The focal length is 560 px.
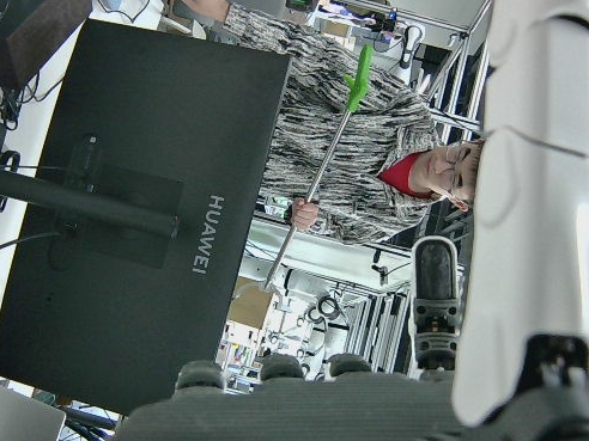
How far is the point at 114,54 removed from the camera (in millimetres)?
810

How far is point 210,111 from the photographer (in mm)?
773

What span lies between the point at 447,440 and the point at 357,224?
1.715 meters

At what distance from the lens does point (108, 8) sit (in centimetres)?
104.5

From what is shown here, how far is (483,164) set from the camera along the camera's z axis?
13.1 centimetres

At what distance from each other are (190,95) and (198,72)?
0.113 ft

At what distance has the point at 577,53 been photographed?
0.127m

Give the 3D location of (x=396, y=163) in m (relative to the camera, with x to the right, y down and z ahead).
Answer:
(0.306, -0.172, 1.658)

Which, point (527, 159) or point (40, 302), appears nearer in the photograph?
point (527, 159)

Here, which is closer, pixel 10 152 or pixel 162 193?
pixel 162 193

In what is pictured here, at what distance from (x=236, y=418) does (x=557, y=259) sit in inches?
2.47

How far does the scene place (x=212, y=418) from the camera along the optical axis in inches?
3.89

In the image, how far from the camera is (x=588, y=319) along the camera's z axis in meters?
0.093

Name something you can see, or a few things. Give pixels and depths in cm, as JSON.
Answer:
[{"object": "black monitor", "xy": [147, 224], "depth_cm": 69.3}]

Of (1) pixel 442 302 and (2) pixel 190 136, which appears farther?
(2) pixel 190 136

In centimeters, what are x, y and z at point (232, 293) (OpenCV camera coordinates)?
(-8.3, 9.9, 75.3)

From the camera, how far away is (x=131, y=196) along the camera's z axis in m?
0.770

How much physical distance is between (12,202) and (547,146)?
0.974 metres
